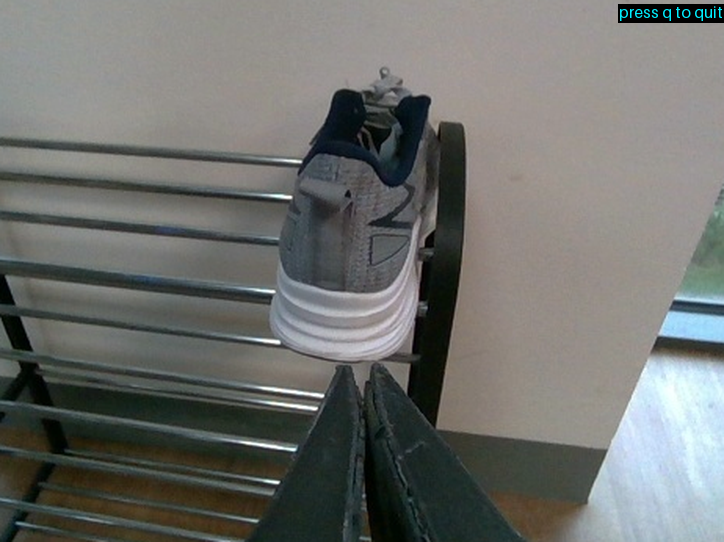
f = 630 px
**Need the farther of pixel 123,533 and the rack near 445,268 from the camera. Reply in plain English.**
Farther: pixel 123,533

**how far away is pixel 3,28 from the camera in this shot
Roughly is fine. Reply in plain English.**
About 51 cm from the camera.

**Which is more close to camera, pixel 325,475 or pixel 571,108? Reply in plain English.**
Pixel 325,475, it seems.

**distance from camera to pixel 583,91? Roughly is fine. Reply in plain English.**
51 cm or so.

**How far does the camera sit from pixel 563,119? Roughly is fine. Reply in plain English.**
That's 52 cm.

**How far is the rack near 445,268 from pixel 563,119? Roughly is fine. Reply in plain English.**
Around 23 cm.

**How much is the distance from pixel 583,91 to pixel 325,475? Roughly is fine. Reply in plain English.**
About 50 cm.

